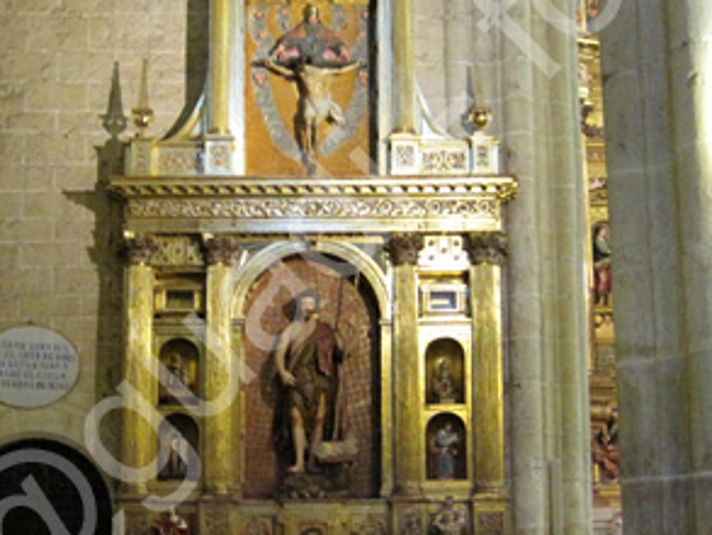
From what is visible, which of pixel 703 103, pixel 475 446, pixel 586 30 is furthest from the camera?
pixel 586 30

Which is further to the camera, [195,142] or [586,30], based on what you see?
[586,30]

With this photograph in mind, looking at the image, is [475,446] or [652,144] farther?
[475,446]

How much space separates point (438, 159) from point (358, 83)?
1.03 m

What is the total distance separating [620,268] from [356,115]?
20.3 feet

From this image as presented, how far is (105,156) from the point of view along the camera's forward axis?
478 inches

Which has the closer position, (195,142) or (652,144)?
(652,144)

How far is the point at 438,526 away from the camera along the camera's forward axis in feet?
36.2

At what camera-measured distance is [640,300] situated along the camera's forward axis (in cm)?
616

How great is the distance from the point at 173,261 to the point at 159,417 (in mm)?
1235

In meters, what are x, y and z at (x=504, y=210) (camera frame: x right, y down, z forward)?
(1.19, -0.46, 11.72)

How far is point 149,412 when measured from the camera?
11.3 metres

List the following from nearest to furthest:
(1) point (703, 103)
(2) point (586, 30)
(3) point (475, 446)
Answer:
(1) point (703, 103), (3) point (475, 446), (2) point (586, 30)

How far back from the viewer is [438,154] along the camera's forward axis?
38.7 feet

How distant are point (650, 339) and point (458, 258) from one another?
18.0 ft

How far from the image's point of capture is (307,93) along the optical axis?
39.6 feet

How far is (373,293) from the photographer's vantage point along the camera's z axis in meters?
11.5

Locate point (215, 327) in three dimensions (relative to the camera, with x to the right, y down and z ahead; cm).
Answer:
(-110, 47, 1131)

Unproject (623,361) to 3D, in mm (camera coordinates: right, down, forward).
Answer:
(1123, 394, 6125)

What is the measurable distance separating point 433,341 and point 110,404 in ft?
8.70

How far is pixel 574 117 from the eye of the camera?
12413 mm

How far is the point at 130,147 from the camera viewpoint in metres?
11.7

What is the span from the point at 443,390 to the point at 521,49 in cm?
297
